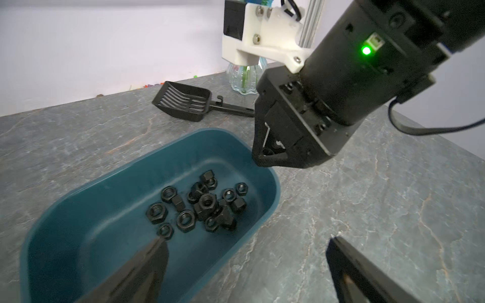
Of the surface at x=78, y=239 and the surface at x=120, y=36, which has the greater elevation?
surface at x=120, y=36
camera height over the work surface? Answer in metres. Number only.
0.250
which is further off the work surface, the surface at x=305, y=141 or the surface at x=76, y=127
surface at x=305, y=141
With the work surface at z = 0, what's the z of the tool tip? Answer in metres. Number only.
0.146
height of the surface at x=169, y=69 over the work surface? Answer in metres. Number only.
0.020
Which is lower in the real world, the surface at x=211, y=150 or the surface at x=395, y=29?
surface at x=211, y=150
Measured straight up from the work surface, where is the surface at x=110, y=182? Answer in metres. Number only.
0.057
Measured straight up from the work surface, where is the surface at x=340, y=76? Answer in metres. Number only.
0.212
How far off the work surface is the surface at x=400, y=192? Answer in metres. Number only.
0.000
